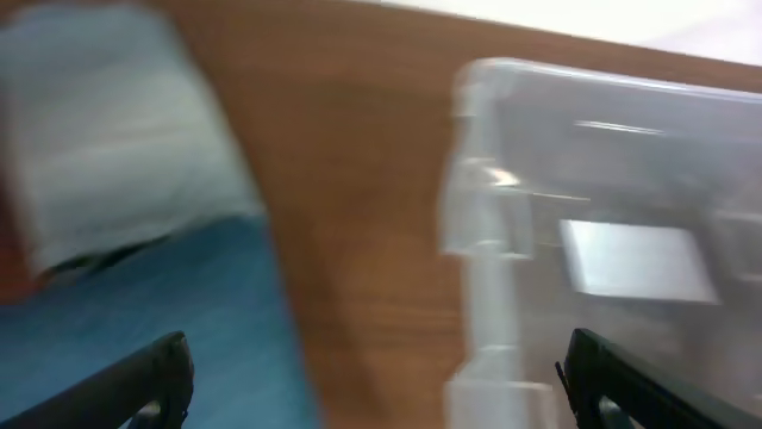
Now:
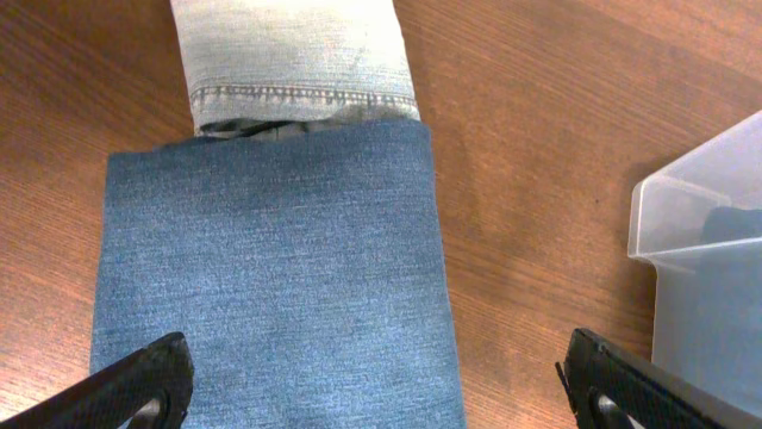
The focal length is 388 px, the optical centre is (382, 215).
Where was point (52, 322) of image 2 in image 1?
out of view
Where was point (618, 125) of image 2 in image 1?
[439, 171]
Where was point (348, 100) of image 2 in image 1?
[186, 213]
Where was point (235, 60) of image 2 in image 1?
[77, 207]
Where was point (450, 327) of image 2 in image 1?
[298, 381]
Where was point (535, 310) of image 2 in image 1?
[400, 345]
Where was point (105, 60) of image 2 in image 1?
out of view
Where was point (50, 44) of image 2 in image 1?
out of view
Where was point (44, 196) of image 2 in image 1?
out of view
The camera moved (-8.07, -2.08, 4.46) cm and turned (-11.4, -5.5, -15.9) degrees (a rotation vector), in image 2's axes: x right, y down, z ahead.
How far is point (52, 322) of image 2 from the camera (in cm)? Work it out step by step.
Same point in image 1: out of view, so can't triangulate
Depth ≈ 22.2 cm
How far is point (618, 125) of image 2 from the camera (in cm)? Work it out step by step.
Same point in image 1: (439, 171)
Lens distortion: small
With the camera's turn undone = (439, 171) rotated by (11.4, 5.5, 15.9) degrees = (502, 113)
Parallax in x = 502 - 618 = -116 px
Pixels from centre = 502 - 382 = 120 px
Depth = (focal length · move right - pixels from centre · move ahead) / parallax = (388 · (-8.07) - 120 · 4.46) / (-116) = (-3131.16 - 535.2) / (-116) = -3666.36 / (-116) = 31.6 cm
